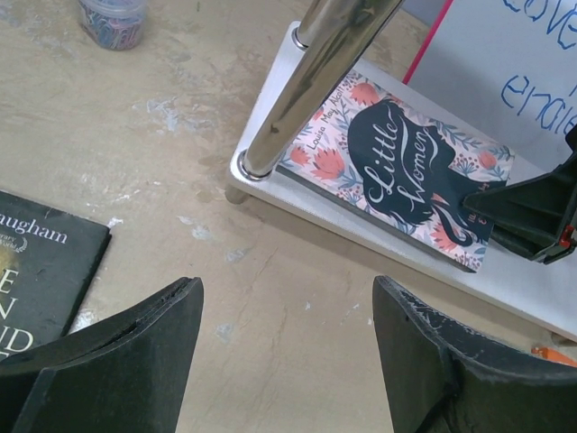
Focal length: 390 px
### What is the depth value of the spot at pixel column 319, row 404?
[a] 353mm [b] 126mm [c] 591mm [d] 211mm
[a] 353mm

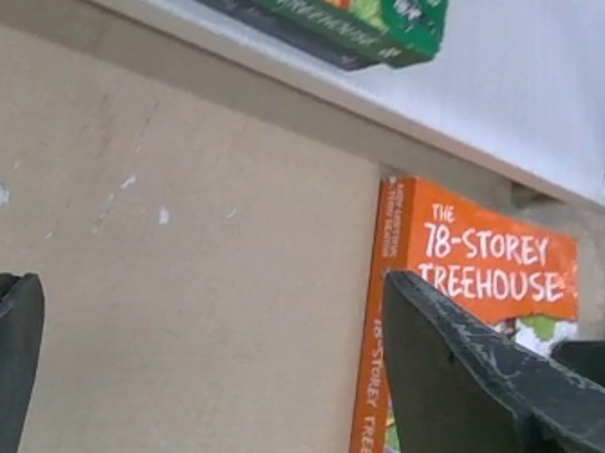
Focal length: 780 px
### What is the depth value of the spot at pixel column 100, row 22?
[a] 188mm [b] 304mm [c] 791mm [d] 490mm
[b] 304mm

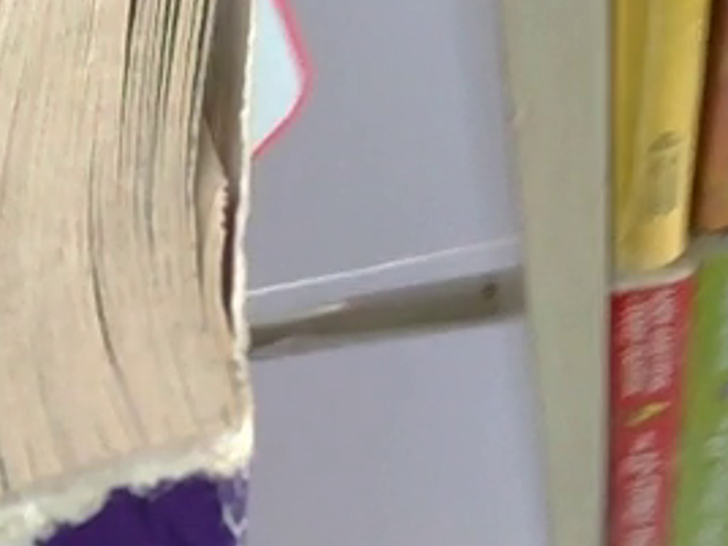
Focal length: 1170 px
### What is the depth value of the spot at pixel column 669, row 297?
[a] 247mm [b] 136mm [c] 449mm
[a] 247mm

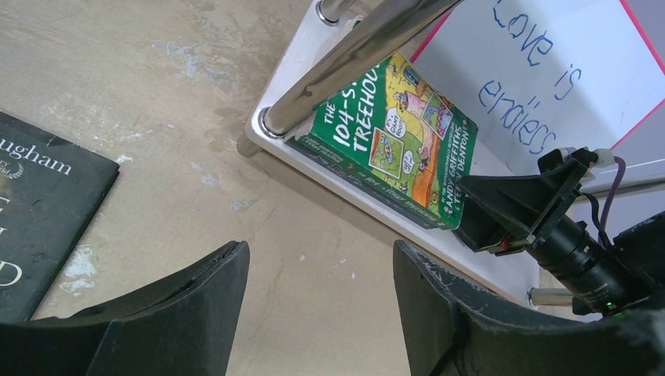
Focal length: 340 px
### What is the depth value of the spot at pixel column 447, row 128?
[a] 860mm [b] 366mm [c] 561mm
[b] 366mm

